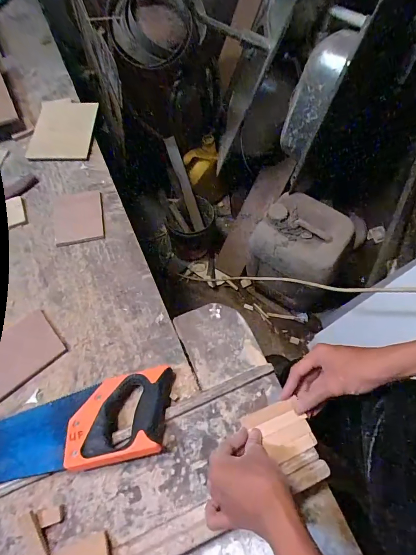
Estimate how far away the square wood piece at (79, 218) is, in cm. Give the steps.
Edges: (79, 193), (79, 243)
Real size ~ 9.7 cm
Apparent size = 243 - 193 = 50 px
Focal length ~ 340 px
Distance = focal length * real size / apparent size = 340 * 9.7 / 50 = 66.0 cm
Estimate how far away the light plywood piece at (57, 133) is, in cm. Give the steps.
Edges: (25, 157), (97, 103)
Real size ~ 20.3 cm
Apparent size = sqrt((97 - 25)**2 + (157 - 103)**2) = 90 px
Distance = focal length * real size / apparent size = 340 * 20.3 / 90 = 76.7 cm
